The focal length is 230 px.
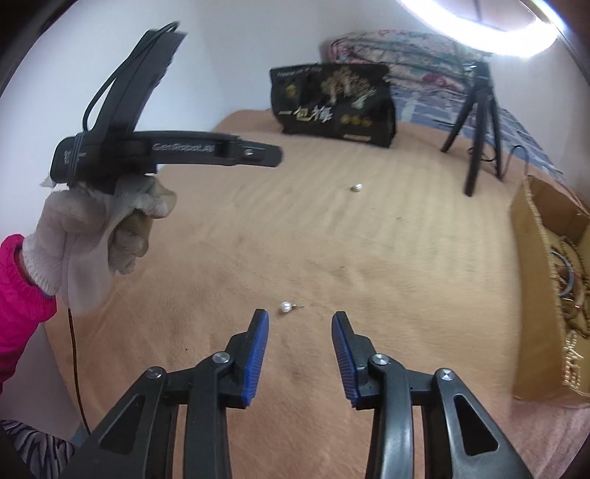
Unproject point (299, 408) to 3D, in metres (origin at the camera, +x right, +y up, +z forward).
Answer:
(0.002, -0.103, 0.126)

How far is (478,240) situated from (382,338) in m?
0.16

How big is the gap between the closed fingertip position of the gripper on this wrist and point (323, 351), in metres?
0.04

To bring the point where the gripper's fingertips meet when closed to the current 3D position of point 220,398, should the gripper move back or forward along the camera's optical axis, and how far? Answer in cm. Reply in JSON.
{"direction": "back", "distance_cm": 6.9}

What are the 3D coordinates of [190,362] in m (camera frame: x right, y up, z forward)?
(-0.087, -0.089, 0.156)

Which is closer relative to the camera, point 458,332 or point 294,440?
point 294,440

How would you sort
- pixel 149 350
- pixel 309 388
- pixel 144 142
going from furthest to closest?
pixel 149 350, pixel 309 388, pixel 144 142

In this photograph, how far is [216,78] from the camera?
0.47 metres

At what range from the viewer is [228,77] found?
0.50 metres

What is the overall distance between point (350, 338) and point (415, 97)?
3.034 feet

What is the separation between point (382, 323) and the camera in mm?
155

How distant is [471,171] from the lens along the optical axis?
226 mm

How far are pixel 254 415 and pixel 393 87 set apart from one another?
1.11 meters

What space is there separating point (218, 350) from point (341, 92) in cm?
39.4

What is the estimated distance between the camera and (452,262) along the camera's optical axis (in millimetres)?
175

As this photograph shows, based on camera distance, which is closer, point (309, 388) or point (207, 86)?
point (309, 388)

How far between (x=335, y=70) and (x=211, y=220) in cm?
30.7

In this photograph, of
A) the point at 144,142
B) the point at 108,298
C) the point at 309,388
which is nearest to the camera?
the point at 144,142

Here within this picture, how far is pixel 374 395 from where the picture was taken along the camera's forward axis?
6.3 centimetres

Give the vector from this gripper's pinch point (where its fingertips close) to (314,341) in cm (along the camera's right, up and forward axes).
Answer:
(1.2, -2.7, 2.7)

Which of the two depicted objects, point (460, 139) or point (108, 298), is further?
point (460, 139)

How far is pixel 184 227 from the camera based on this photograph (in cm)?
26.4

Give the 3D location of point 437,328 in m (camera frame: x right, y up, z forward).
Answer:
(0.106, -0.057, 0.142)

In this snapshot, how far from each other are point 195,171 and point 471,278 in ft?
1.42

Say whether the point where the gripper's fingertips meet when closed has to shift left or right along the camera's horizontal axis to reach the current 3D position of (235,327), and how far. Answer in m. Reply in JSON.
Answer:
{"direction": "left", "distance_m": 0.051}

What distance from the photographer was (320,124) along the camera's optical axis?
359mm

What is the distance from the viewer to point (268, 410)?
5.02 inches
